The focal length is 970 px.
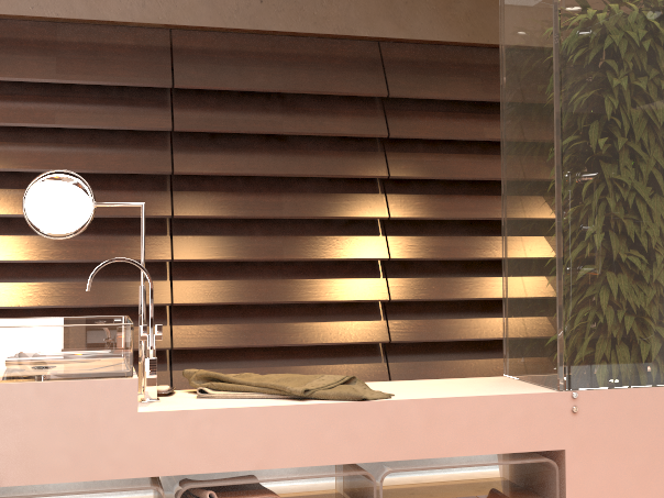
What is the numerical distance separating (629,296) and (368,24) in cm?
237

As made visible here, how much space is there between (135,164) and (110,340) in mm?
2057

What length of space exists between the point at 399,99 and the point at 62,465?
2.81 m

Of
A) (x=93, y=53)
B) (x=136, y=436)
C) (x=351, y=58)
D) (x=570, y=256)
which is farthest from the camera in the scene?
(x=351, y=58)

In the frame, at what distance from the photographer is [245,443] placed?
2.34 metres

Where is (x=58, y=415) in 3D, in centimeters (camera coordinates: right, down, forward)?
(-62, 37, 224)

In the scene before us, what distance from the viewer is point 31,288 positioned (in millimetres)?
4143

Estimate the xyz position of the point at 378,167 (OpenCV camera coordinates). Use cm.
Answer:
(22, -38, 449)

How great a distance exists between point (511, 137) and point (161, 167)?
1.91m

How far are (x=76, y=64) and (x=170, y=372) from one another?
4.60 ft

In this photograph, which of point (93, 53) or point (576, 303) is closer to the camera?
point (576, 303)

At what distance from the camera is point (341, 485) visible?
2695 millimetres

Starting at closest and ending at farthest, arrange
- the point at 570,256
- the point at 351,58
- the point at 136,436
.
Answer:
the point at 136,436
the point at 570,256
the point at 351,58

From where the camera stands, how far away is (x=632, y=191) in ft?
8.53

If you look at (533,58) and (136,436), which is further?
(533,58)

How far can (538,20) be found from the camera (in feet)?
8.65

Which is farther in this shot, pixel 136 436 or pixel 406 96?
pixel 406 96

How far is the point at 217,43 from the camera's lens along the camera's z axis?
442 cm

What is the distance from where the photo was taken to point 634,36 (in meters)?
2.61

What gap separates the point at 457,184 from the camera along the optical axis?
4.66m

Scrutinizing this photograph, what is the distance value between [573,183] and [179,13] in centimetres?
238

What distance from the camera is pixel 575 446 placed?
2.55m

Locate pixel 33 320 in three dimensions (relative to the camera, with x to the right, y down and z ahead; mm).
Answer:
(-768, 183, 2557)
